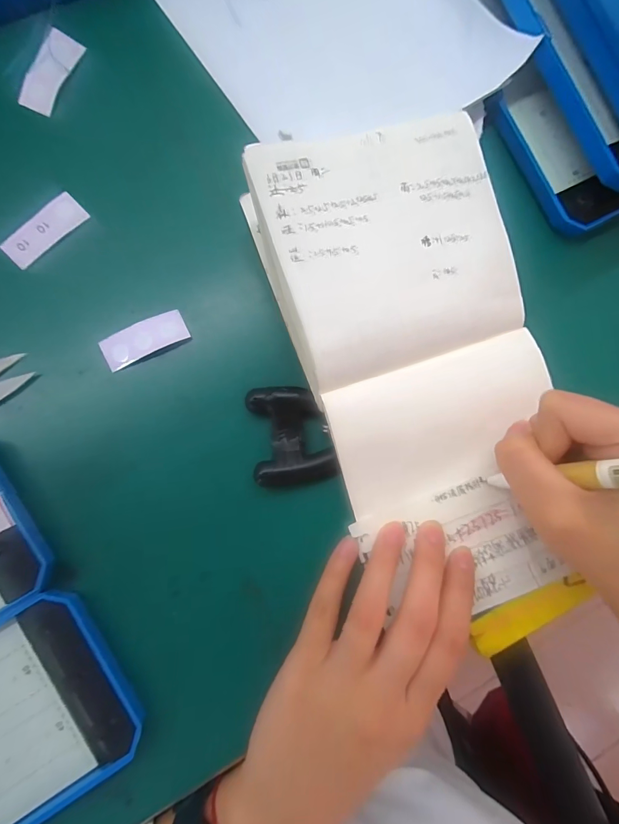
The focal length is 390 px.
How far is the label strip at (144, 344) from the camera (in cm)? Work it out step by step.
Opposite edges: (104, 357), (184, 321)
Actual span ≈ 4.7 cm
Apparent span = √((184 - 104)² + (357 - 321)²) = 88 px
Depth = focal length · actual span / apparent span = 390 · 4.7 / 88 = 20.8 cm
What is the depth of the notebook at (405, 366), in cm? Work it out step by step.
Opposite edges: (353, 137), (494, 608)
Actual span ≈ 25.0 cm
Apparent span = √((494 - 353)² + (608 - 137)²) = 492 px
Depth = focal length · actual span / apparent span = 390 · 25.0 / 492 = 19.8 cm
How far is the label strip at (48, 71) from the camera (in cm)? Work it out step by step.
Opposite edges: (69, 36), (29, 109)
Actual span ≈ 4.6 cm
Apparent span = √((69 - 29)² + (109 - 36)²) = 83 px
Depth = focal length · actual span / apparent span = 390 · 4.6 / 83 = 21.6 cm
